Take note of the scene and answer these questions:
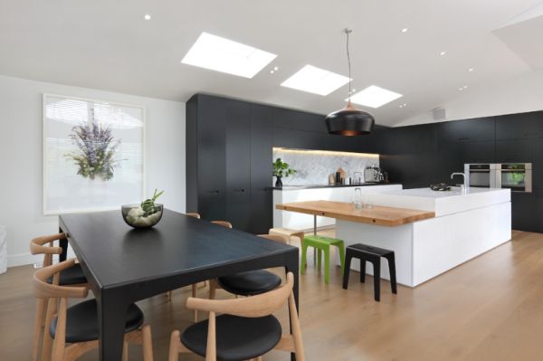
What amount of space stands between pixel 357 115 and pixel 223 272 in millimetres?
1809

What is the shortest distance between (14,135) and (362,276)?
456 cm

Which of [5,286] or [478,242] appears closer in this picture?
[5,286]

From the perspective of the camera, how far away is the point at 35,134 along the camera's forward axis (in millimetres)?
4004

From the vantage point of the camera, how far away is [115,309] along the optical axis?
1.15m

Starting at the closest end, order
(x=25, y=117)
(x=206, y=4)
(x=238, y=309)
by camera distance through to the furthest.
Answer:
(x=238, y=309) → (x=206, y=4) → (x=25, y=117)

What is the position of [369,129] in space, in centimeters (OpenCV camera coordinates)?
(87, -45, 273)

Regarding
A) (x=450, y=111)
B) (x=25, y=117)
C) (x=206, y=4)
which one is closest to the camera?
(x=206, y=4)

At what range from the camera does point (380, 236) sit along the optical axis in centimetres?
350

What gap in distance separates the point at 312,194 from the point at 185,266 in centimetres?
468

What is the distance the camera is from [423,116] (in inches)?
297

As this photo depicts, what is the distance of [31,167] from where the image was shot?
398 centimetres

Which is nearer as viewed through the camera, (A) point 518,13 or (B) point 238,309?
(B) point 238,309

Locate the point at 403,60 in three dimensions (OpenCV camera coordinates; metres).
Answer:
(2.07, -1.89, 4.84)

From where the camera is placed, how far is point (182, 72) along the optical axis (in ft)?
13.9

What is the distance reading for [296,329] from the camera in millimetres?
1454

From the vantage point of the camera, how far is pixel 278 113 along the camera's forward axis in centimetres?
583

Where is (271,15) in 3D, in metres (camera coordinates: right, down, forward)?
(0.00, -1.80, 3.37)

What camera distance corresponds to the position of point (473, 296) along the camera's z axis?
2.99m

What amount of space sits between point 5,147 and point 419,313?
4.96 m

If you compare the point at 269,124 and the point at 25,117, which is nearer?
the point at 25,117

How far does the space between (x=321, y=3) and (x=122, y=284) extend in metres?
3.29

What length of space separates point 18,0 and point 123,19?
0.84m
